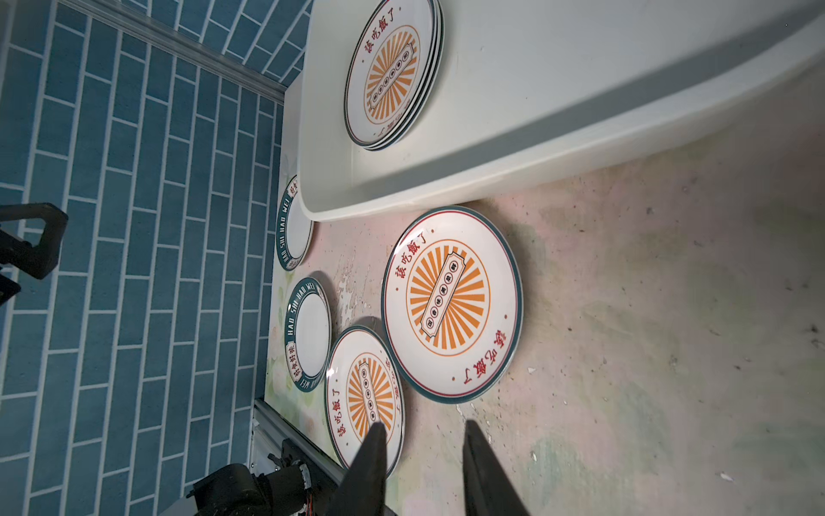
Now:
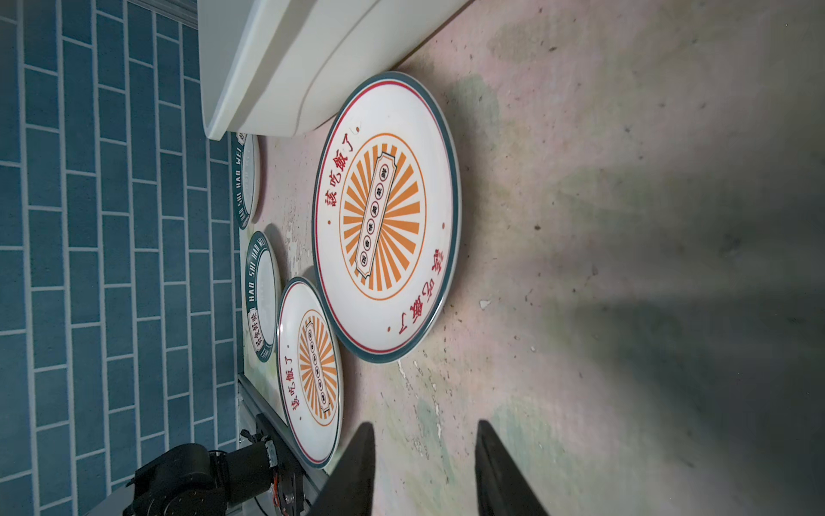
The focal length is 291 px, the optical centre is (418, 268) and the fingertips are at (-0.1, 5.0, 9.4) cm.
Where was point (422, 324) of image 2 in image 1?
[487, 381]
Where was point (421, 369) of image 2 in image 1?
[477, 410]
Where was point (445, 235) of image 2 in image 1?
[508, 323]
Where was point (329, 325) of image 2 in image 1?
[395, 369]
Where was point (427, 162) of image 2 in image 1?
[493, 270]
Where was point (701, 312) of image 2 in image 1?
[660, 392]
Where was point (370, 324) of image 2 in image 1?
[435, 373]
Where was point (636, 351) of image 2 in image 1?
[627, 410]
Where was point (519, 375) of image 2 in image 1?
[555, 418]
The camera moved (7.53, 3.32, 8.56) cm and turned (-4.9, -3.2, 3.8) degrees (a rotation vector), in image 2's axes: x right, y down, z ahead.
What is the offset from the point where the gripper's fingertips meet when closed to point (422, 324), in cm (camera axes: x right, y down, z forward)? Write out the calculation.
Match in image 1: (487, 381)
Lens distortion: small
Corrected for the turn = (487, 381) rotated by (4.9, 3.2, -3.8) degrees = (509, 349)
Disparity in x = 509 − 422 = 87 px
Pixels from centre = 509 − 418 = 91 px
Depth = (focal length × move right − pixels from centre × move ahead) / disparity = (291 × 7.53 − 91 × 8.56) / 87 = (2191.23 − 778.96) / 87 = 1412.27 / 87 = 16.2 cm
Right of the camera ≈ 0.2 cm
Down from the camera ≈ 2.9 cm
Offset = (right, down, depth) − fingertips = (0.2, 2.9, 16.2) − (-0.1, 5.0, 9.4) = (0.3, -2.1, 6.8) cm
Between the fingers? no
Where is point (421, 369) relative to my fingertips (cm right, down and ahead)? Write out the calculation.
Match in image 1: (477, 410)
Lens distortion: small
Corrected for the turn = (477, 410) rotated by (4.9, 3.2, -3.8) degrees = (500, 377)
Disparity in x = 500 − 421 = 79 px
Pixels from centre = 500 − 418 = 82 px
Depth = (focal length × move right − pixels from centre × move ahead) / disparity = (291 × 7.53 − 82 × 8.56) / 79 = (2191.23 − 701.92) / 79 = 1489.31 / 79 = 18.9 cm
Right of the camera ≈ 0.1 cm
Down from the camera ≈ 6.1 cm
Offset = (right, down, depth) − fingertips = (0.1, 6.1, 18.9) − (-0.1, 5.0, 9.4) = (0.2, 1.1, 9.5) cm
Between the fingers? no
